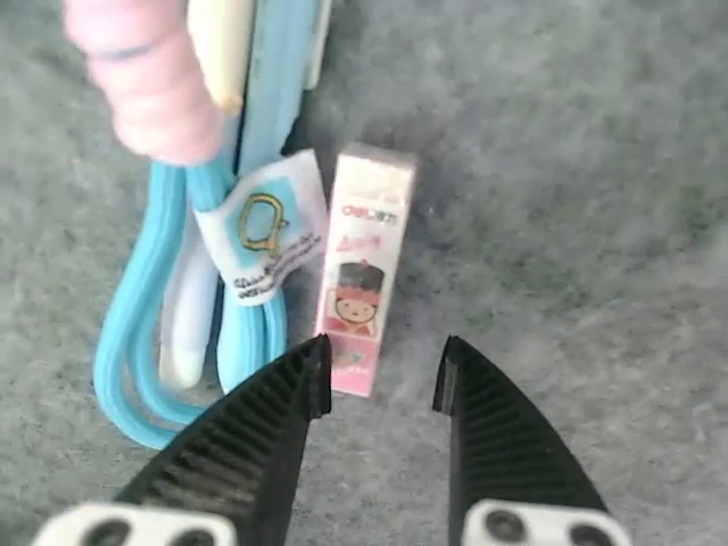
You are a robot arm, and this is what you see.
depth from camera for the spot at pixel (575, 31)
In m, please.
The spot at pixel (575, 31) sits about 0.106m away.

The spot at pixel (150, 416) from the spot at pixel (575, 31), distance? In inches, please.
Best guess: 6.0in.

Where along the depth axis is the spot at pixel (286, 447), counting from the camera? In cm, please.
I'd say 9.8cm.

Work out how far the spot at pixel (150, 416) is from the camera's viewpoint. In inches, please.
That's 6.1in.

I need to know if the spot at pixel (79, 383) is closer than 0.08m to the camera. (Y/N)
N

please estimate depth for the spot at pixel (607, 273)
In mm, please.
Roughly 129mm from the viewpoint.

